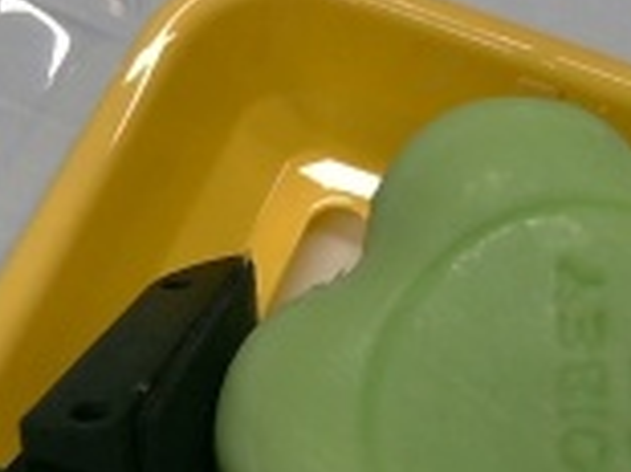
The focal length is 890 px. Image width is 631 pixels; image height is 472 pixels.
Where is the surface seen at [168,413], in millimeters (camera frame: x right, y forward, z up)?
(-11, 74, -14)

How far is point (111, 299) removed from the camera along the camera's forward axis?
126mm

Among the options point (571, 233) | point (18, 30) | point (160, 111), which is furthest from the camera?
point (18, 30)

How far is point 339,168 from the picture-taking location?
0.471ft

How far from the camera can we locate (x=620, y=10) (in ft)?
0.517

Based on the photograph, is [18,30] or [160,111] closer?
[160,111]

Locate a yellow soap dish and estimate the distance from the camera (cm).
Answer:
(217, 103), 13.4 cm

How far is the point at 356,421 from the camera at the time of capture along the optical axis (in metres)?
0.066

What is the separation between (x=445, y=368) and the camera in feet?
0.212

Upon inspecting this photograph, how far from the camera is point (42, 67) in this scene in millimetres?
170

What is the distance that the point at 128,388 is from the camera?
7.4 centimetres

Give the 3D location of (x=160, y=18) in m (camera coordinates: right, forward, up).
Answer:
(-0.020, 0.127, 0.029)

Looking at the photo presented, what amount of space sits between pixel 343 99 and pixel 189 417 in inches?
2.84

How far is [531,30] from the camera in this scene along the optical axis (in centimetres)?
11.8

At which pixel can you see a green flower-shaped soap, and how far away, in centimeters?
(584, 441), 6.2 centimeters

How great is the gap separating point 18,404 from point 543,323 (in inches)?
2.95

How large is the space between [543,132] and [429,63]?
56 mm

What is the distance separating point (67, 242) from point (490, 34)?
0.061m

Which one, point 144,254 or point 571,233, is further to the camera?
point 144,254
